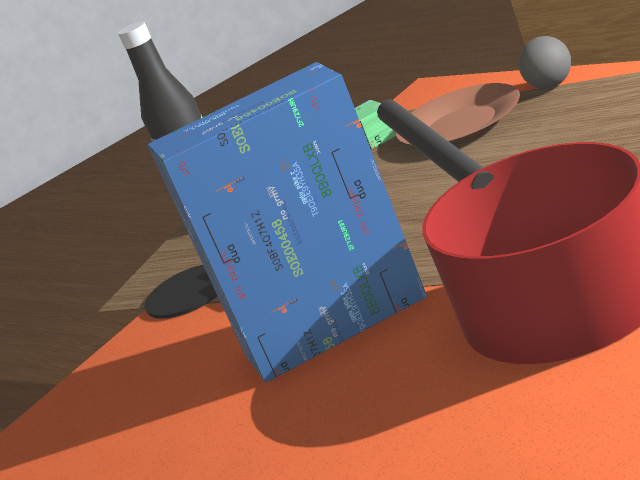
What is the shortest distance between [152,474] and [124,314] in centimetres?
226.6

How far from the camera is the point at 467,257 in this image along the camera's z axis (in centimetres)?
91.6

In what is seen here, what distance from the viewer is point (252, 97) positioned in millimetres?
1033

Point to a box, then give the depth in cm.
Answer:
(290, 218), 102.4 cm

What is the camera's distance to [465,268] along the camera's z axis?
0.924 meters

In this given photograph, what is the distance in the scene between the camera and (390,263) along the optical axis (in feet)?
3.498

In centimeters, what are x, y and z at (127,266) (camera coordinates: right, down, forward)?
(-52.8, 7.3, 351.0)

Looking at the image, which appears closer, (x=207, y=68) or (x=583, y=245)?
(x=583, y=245)

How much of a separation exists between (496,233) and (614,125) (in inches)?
10.34

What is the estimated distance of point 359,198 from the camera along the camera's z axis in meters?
1.039

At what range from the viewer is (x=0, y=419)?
297.8 cm

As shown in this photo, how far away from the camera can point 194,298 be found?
1.247 metres

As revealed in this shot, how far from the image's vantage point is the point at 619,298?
91.8 cm

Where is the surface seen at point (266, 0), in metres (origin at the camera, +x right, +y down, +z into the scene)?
(-0.200, -0.894, 4.772)

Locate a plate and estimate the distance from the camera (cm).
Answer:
(467, 110), 141.5 cm

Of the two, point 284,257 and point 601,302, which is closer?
point 601,302

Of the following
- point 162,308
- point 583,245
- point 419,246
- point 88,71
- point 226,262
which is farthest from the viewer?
point 88,71

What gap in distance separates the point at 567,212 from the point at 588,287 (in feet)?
0.520

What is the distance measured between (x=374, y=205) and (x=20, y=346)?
2.419 metres
